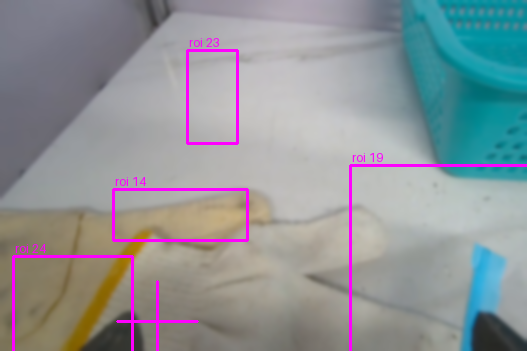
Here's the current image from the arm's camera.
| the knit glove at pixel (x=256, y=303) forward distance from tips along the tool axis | 5.1 centimeters |
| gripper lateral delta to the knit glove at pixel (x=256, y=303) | 2.5 centimeters left |
